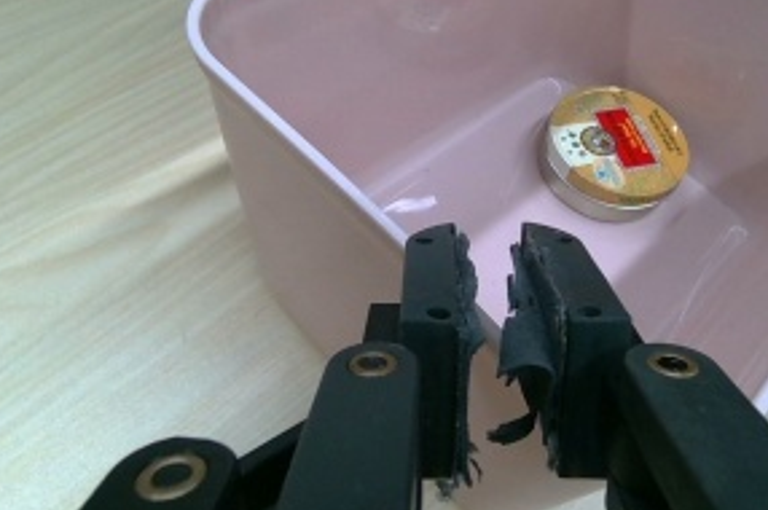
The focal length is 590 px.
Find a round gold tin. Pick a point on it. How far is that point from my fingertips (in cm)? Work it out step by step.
Where the fingertips would meet: pixel (489, 285), depth ≈ 11.4 cm
Round gold tin: pixel (616, 157), depth ≈ 27.7 cm
Forward = object depth - fingertip depth = 27.7 - 11.4 = 16.3 cm
Right of the fingertips ≈ 7.4 cm
Down from the fingertips ≈ -5.0 cm
Total distance = √(forward² + right² + down²) = √(16.3² + 7.4² + (-5.0)²) = 18.6 cm
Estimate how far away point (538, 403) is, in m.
0.084
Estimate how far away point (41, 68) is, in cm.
28.7
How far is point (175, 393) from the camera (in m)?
0.216
